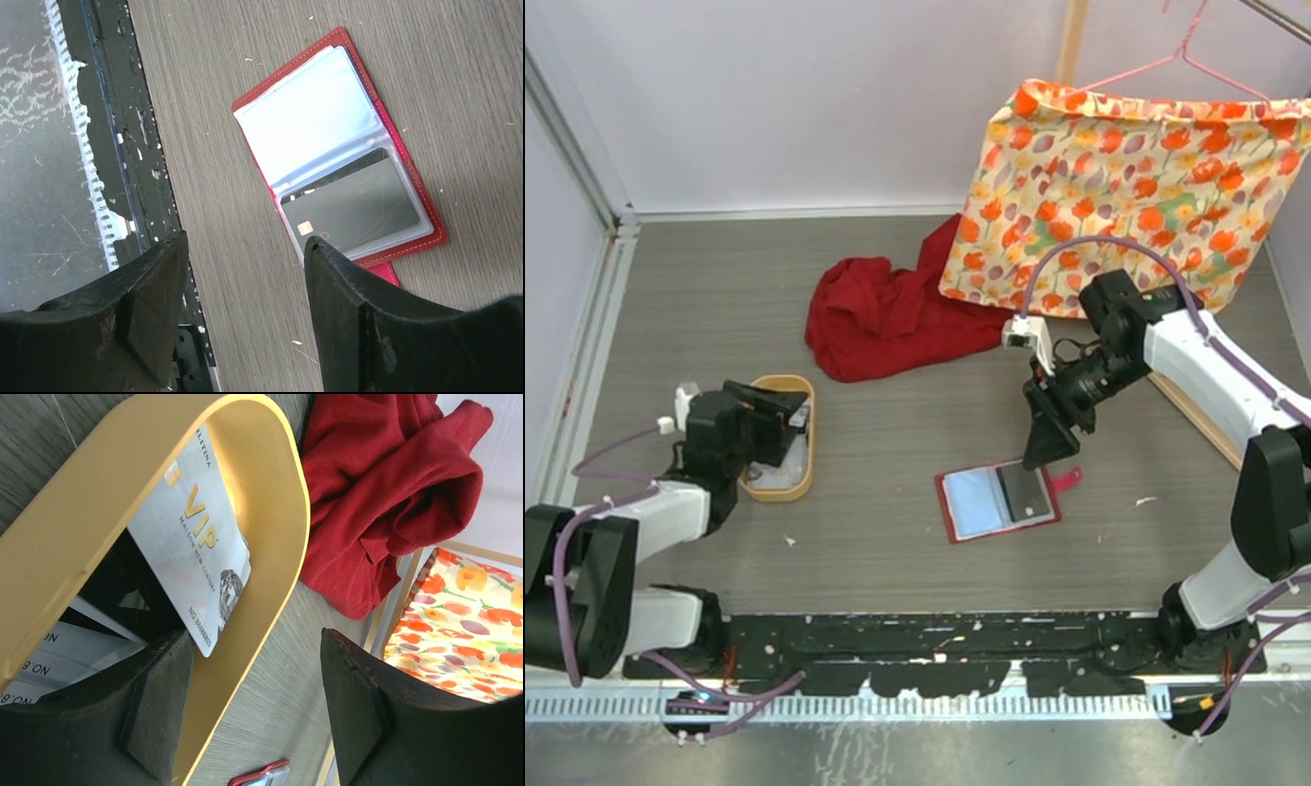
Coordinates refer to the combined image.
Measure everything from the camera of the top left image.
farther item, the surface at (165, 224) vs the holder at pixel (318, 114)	the surface at (165, 224)
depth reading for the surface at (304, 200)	26.0 centimeters
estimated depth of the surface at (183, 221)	33.9 centimeters
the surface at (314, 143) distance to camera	25.3 centimeters
